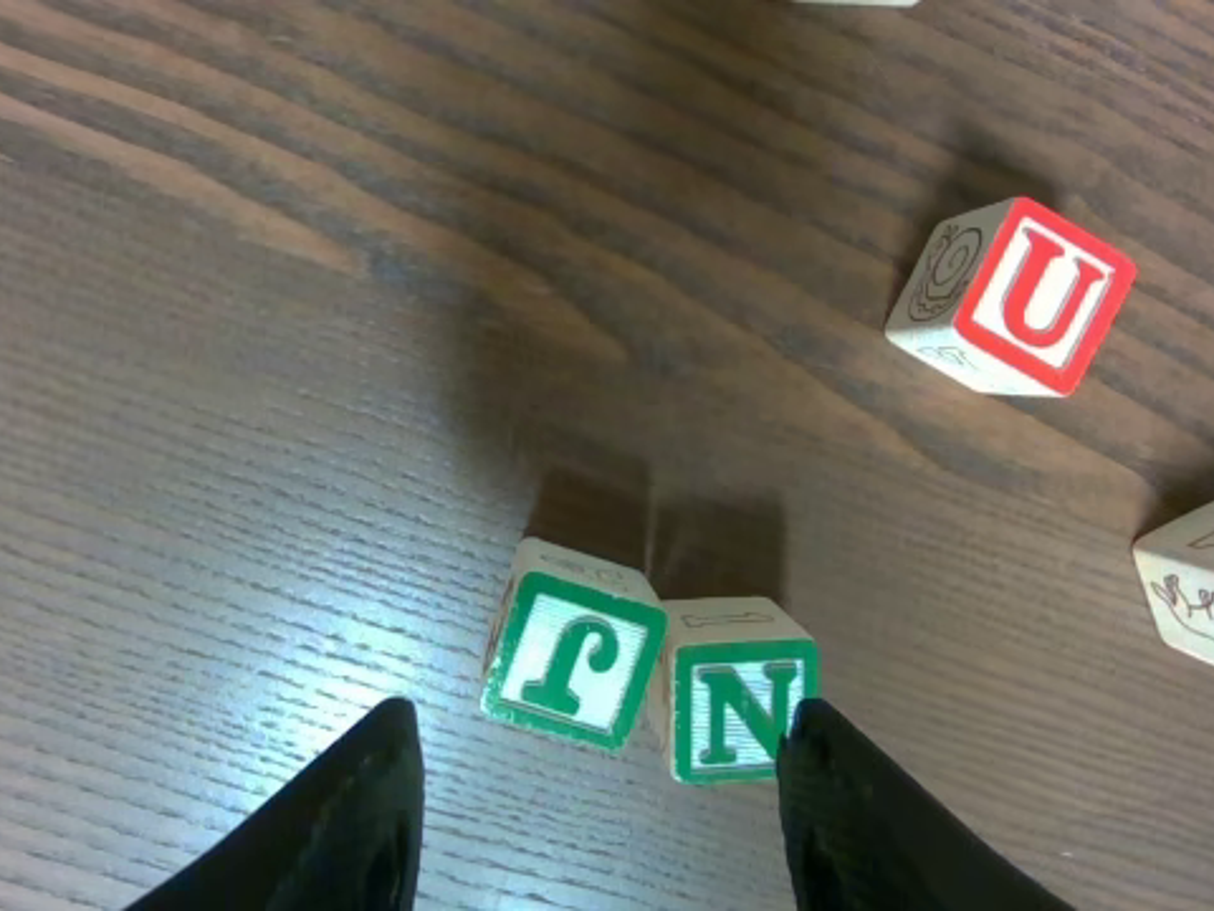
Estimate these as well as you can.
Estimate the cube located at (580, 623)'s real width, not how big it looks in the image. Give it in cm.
The estimated width of the cube located at (580, 623) is 3.1 cm.

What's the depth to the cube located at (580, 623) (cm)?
In this image, the depth of the cube located at (580, 623) is roughly 15.7 cm.

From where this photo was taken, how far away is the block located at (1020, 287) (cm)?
The block located at (1020, 287) is at a depth of 16.0 cm.

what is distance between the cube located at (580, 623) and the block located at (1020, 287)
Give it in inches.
The cube located at (580, 623) and the block located at (1020, 287) sit about 4.3 in from each other.

